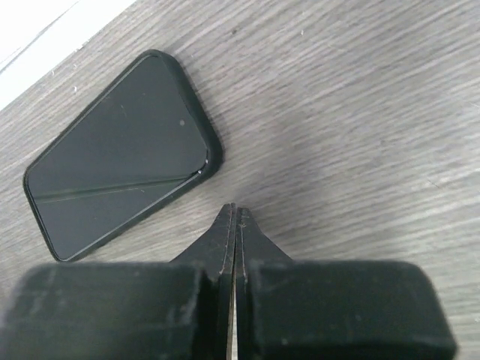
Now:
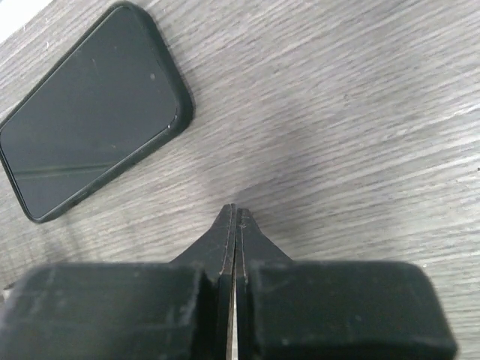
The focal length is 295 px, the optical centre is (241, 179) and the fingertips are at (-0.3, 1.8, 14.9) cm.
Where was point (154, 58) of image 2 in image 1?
[183, 104]
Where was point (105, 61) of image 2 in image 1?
[134, 106]
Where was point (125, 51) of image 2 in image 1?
[154, 97]
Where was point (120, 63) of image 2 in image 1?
[148, 109]
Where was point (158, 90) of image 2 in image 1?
[187, 135]
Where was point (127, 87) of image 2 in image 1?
[155, 132]
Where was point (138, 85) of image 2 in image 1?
[167, 130]
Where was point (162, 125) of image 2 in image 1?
[192, 170]
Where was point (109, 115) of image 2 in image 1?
[137, 160]
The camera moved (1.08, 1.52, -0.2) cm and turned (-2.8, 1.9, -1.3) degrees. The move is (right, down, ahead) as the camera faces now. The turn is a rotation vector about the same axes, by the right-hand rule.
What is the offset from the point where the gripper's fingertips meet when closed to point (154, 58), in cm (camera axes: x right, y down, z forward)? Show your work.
In image 1: (183, 104)
Lens distortion: small
With the camera's turn undone = (183, 104) rotated by (2.8, -1.9, 1.3) degrees = (174, 86)
Parallax in y = 86 − 58 = 28 px
Pixels from centre = 86 − 179 = -93 px
Depth = (focal length × move down − pixels from centre × move ahead) / parallax = (295 × 1.52 − (-93) × (-0.2)) / 28 = (448.4 − 18.6) / 28 = 429.8 / 28 = 15.3 cm
Right of the camera = (x − centre x) × depth / focal length = (154 − 241) × 15.3 / 295 = -4.5 cm
Down from the camera = (y − centre y) × depth / focal length = (58 − 179) × 15.3 / 295 = -6.3 cm
Offset = (right, down, depth) − fingertips = (-4.5, -6.3, 15.3) − (-0.3, 1.8, 14.9) = (-4.2, -8.1, 0.4) cm
If I closed now, would that point be between the fingertips? no
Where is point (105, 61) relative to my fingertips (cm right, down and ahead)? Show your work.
In image 1: (134, 106)
Lens distortion: small
With the camera's turn undone = (134, 106) rotated by (2.8, -1.9, 1.3) degrees = (123, 87)
Parallax in y = 87 − 61 = 26 px
Pixels from centre = 87 − 179 = -92 px
Depth = (focal length × move down − pixels from centre × move ahead) / parallax = (295 × 1.52 − (-92) × (-0.2)) / 26 = (448.4 − 18.4) / 26 = 430 / 26 = 16.5 cm
Right of the camera = (x − centre x) × depth / focal length = (105 − 241) × 16.5 / 295 = -7.6 cm
Down from the camera = (y − centre y) × depth / focal length = (61 − 179) × 16.5 / 295 = -6.6 cm
Offset = (right, down, depth) − fingertips = (-7.6, -6.6, 16.5) − (-0.3, 1.8, 14.9) = (-7.3, -8.4, 1.6) cm
If I closed now, would that point be between the fingertips? no
